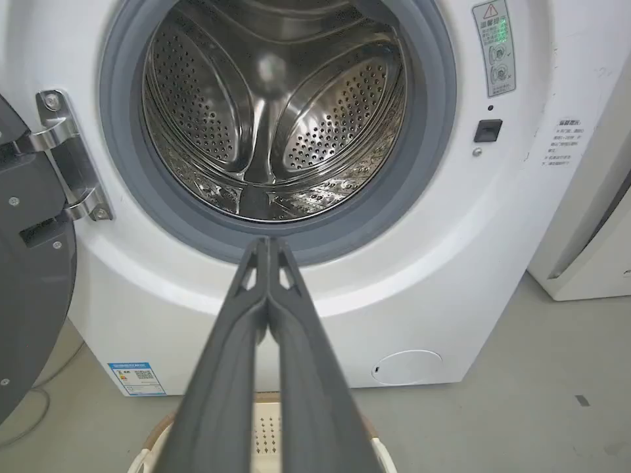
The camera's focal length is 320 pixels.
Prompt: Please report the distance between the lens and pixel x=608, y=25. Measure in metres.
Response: 0.271

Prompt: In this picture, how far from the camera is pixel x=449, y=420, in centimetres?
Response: 58.1

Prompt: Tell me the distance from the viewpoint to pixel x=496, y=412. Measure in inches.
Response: 23.5

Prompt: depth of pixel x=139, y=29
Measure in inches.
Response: 9.5

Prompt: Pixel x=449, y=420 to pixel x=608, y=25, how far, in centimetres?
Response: 57.7

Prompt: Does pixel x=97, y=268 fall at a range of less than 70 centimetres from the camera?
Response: yes

